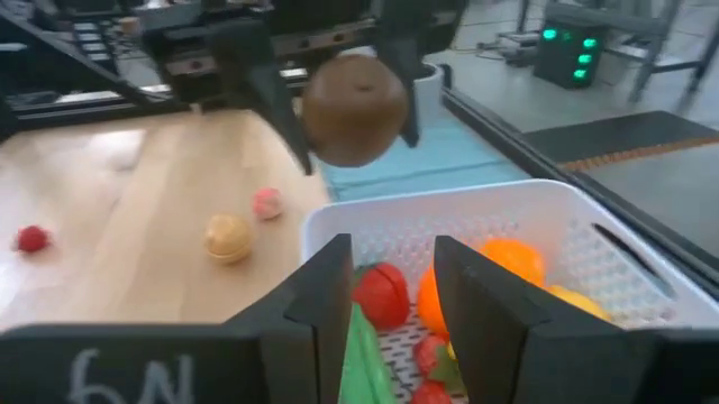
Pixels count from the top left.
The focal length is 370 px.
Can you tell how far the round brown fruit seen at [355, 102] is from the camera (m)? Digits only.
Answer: 0.162
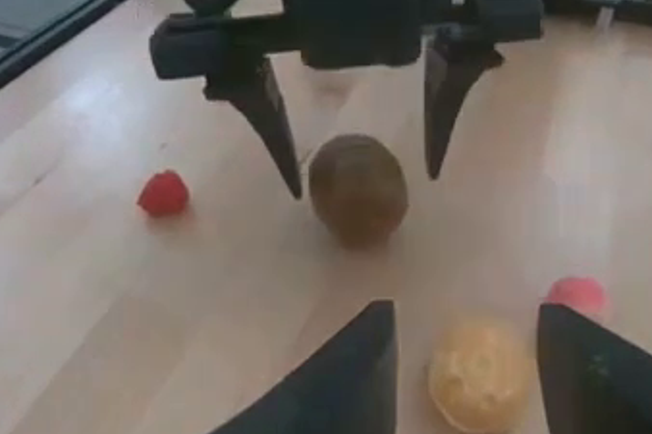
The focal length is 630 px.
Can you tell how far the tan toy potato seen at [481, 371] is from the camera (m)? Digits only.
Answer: 0.255
